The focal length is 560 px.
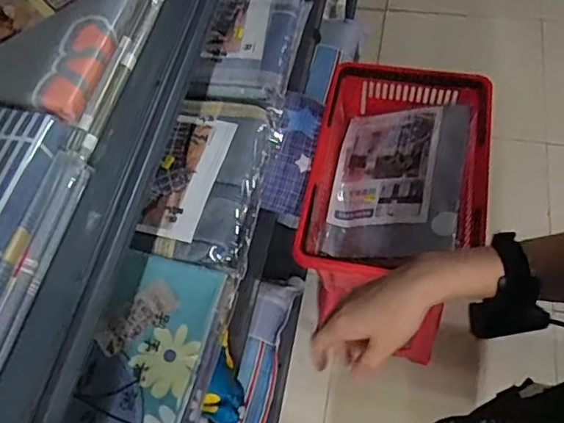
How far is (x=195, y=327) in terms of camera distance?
72.6 cm

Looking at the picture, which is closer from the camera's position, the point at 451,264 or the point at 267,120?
the point at 451,264

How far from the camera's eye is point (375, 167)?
1.12m

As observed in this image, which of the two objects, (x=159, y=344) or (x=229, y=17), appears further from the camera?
(x=229, y=17)

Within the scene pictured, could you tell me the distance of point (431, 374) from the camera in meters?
1.46

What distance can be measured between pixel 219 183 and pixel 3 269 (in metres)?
0.42

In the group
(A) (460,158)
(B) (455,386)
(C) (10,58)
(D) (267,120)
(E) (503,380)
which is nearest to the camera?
(C) (10,58)

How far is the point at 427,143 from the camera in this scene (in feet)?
3.56

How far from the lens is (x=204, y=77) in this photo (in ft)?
2.93

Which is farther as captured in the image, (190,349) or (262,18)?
(262,18)

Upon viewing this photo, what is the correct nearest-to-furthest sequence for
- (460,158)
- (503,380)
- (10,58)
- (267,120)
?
(10,58) → (267,120) → (460,158) → (503,380)

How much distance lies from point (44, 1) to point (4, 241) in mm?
242

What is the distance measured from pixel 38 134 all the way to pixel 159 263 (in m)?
0.34

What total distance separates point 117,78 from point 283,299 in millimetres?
947

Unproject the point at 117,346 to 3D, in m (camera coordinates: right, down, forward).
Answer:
(-0.211, 0.174, 0.720)

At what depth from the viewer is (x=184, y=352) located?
71.1cm

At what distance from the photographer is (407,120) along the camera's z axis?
112.4cm

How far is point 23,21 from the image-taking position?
0.51m

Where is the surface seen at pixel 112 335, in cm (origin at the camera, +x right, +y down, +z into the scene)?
(-22.0, 16.2, 72.8)

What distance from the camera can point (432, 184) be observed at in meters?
1.05

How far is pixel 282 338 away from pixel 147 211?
70.4 cm

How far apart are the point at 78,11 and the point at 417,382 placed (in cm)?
125.8

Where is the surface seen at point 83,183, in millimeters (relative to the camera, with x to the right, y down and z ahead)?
(-177, -25, 500)
